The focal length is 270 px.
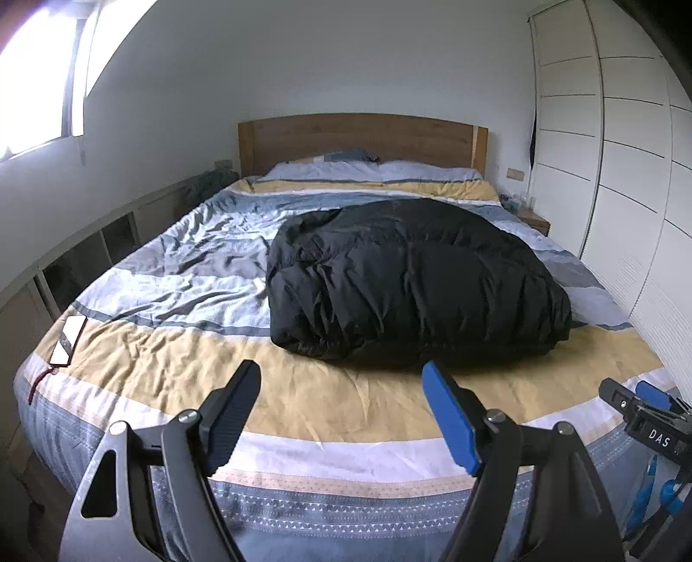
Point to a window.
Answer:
(35, 74)

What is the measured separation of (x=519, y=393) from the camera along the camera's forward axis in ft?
0.92

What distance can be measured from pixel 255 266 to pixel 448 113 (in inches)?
70.95

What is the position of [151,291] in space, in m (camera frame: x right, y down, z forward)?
(-0.482, 0.000, 0.550)

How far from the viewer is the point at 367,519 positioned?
0.609 feet

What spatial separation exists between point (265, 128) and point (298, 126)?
25.1cm

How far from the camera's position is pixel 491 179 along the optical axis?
1746 millimetres

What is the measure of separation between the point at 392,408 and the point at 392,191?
4.332 ft

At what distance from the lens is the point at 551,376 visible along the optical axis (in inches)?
11.64

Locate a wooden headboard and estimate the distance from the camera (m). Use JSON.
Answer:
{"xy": [359, 138], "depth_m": 1.665}

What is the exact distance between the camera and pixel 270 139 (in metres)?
1.70

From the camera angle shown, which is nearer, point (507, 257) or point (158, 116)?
point (507, 257)

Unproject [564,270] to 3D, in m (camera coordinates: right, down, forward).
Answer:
(0.725, -0.068, 0.649)

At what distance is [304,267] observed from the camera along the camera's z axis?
0.39 m

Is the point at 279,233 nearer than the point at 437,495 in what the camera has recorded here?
No

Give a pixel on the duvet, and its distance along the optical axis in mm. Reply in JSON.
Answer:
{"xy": [173, 355], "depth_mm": 392}

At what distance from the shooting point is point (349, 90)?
1.51 m

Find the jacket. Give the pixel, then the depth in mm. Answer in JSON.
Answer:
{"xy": [411, 281], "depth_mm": 329}

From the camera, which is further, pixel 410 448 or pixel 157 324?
pixel 157 324

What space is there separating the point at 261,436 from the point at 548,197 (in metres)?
2.23

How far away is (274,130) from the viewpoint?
1667 millimetres

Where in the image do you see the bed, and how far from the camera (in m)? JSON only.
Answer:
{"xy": [303, 450], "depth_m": 0.258}
